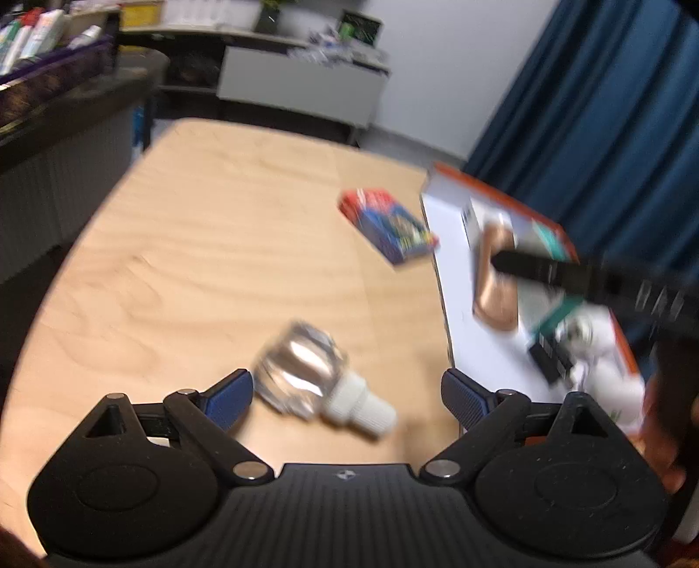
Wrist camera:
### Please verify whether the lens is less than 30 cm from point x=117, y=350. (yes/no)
Yes.

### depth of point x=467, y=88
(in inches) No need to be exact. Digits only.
57

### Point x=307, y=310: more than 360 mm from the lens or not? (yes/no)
No.

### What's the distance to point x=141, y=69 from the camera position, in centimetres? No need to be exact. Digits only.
38

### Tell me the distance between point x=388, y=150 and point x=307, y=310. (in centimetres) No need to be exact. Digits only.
161

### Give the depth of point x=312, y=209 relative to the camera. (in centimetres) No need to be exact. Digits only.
34

